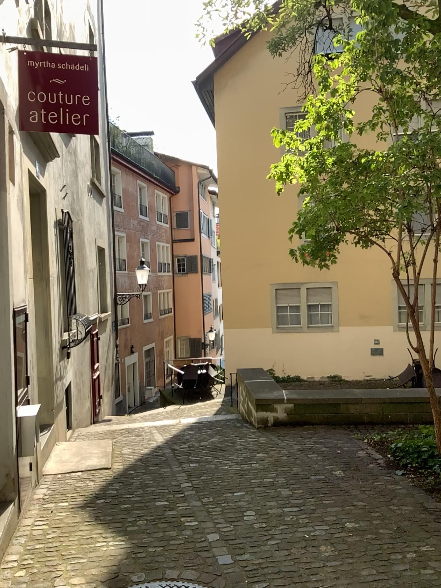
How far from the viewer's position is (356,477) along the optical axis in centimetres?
434

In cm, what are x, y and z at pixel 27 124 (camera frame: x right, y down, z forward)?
(-113, -98, 286)

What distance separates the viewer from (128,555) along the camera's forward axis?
9.61 ft

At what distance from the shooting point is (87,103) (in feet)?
9.58

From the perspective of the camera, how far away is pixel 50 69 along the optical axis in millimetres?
2889

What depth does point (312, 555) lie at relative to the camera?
9.51 feet

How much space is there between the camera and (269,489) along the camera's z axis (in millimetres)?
4082

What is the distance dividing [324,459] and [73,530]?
101 inches

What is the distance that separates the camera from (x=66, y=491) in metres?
4.10

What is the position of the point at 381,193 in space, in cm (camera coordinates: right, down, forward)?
(127, -79, 390)

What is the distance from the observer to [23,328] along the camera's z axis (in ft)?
11.8

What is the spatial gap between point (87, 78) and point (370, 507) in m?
3.52

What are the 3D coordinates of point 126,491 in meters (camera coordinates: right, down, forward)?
(-0.79, 1.65, 4.07)

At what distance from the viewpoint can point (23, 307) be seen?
359 cm

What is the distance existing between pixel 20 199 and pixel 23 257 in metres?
0.42

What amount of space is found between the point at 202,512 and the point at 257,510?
0.41 metres

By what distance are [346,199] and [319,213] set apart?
0.51 metres
